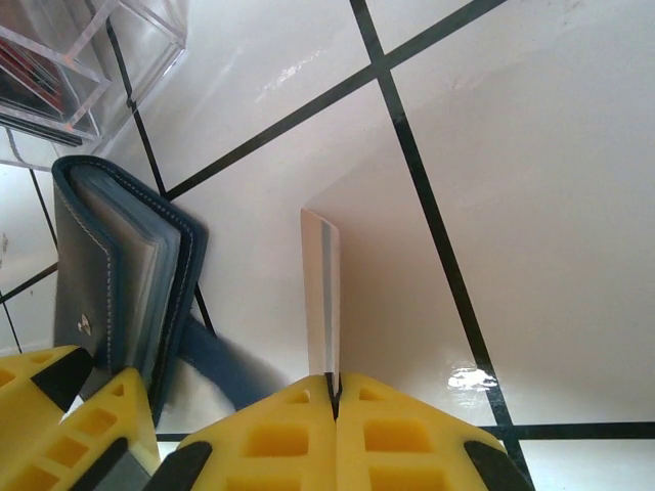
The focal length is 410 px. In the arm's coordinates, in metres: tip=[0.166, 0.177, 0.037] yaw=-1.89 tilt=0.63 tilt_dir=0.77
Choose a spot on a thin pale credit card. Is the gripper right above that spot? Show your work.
Thin pale credit card: at (322, 297)
Spot straight below the gripper: (391, 351)
Offset right in the picture ≈ -0.021 m
Offset up in the picture ≈ 0.014 m
Picture right, in the arm's axes = (cos(yaw), sin(yaw)) = (cos(-1.89), sin(-1.89)) = (-0.314, -0.949)
Picture up, in the arm's axes = (-sin(yaw), cos(yaw)) = (0.949, -0.314)
Move = offset right × picture right + offset up × picture up = -0.021 × (-0.314, -0.949) + 0.014 × (0.949, -0.314) = (0.020, 0.016) m
Goal = tip + move = (0.166, 0.177) + (0.020, 0.016) = (0.186, 0.193) m
Distance to move = √(0.020² + 0.016²) = 0.026 m
Lined up (within 0.02 m)? 0.026 ≥ 0.02, so no
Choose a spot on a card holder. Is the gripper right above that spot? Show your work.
Card holder: at (122, 276)
Spot straight below the gripper: (391, 351)
Offset right in the picture ≈ -0.089 m
Offset up in the picture ≈ 0.018 m
Picture right, in the arm's axes = (cos(yaw), sin(yaw)) = (cos(-1.89), sin(-1.89)) = (-0.314, -0.949)
Picture up, in the arm's axes = (-sin(yaw), cos(yaw)) = (0.949, -0.314)
Move = offset right × picture right + offset up × picture up = -0.089 × (-0.314, -0.949) + 0.018 × (0.949, -0.314) = (0.045, 0.079) m
Goal = tip + move = (0.166, 0.177) + (0.045, 0.079) = (0.211, 0.256) m
Distance to move = √(0.045² + 0.079²) = 0.091 m
Lined up (within 0.02 m)? 0.091 ≥ 0.02, so no
